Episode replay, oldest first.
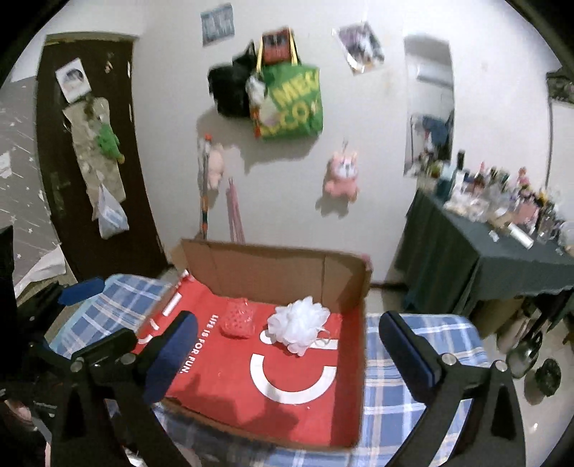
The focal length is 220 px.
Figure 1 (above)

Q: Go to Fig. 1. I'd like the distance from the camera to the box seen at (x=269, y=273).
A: 39.2 centimetres
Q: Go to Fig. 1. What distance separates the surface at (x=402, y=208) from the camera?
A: 112.6 centimetres
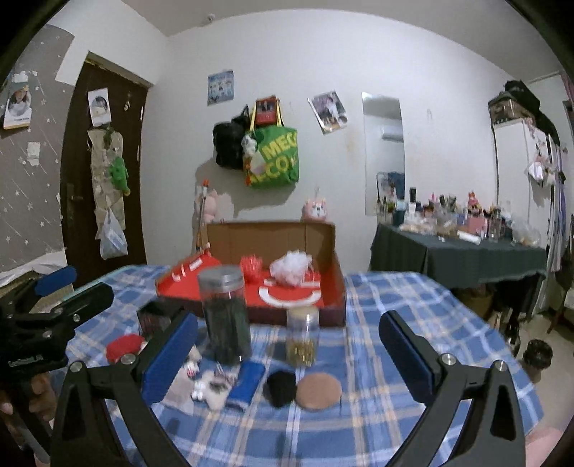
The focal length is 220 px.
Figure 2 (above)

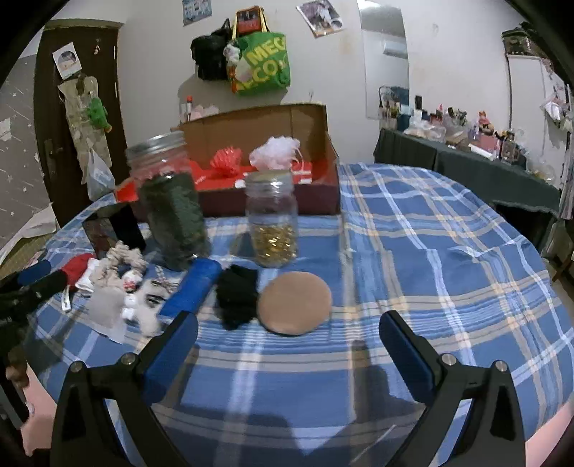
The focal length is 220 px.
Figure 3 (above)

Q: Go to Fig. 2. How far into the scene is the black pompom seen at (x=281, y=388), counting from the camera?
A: 20.0 centimetres
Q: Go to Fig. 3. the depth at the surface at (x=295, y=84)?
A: 102.2 centimetres
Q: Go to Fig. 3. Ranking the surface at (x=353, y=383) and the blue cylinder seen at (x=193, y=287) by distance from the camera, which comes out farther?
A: the blue cylinder seen at (x=193, y=287)
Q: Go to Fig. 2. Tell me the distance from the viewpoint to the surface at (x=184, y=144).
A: 137.5 centimetres
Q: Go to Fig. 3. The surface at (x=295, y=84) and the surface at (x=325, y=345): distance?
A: 135.9 centimetres
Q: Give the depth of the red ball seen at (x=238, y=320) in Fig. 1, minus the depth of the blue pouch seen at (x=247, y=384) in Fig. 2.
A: 13.3 centimetres
